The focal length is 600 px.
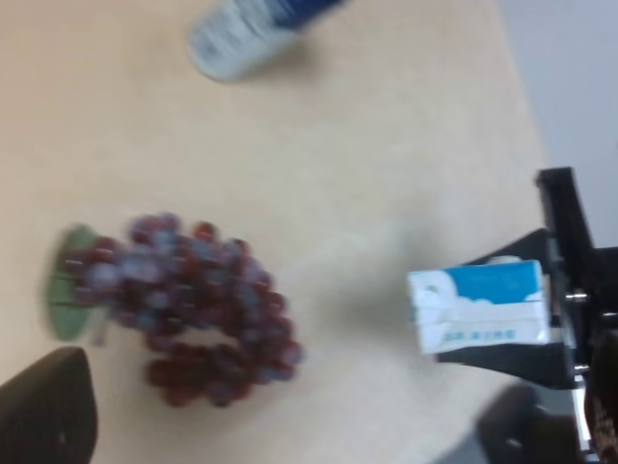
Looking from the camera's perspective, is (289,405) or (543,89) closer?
(289,405)

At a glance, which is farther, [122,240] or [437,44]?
[437,44]

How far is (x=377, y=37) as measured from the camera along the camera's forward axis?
0.641 m

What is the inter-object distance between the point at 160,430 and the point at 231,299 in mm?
108

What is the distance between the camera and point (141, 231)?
0.395 metres

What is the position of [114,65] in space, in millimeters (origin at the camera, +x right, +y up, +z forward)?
(-141, 121, 439)

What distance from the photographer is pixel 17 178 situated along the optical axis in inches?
15.18

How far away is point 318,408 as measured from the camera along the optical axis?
0.510 metres

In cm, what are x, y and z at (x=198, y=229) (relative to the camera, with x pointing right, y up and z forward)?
(-7.5, 0.2, 40.7)

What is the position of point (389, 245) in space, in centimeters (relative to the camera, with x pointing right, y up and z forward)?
(8.0, -1.4, 59.6)

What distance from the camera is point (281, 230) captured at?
512 millimetres

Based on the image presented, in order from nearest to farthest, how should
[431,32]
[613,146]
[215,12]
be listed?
[215,12] < [431,32] < [613,146]

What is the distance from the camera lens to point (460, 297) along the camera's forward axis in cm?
30.0

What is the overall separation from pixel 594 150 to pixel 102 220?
2.128 ft

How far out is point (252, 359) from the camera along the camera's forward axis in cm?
43.3

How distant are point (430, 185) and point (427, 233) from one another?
5.7 centimetres

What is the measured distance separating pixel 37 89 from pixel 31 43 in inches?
1.21

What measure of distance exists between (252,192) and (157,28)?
146 mm

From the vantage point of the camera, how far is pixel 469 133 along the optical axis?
2.374 ft

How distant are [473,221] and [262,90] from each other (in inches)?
12.24

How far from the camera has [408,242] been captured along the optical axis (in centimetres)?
61.5

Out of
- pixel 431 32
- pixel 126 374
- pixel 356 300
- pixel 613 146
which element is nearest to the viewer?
pixel 126 374

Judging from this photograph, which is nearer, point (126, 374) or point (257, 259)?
point (126, 374)
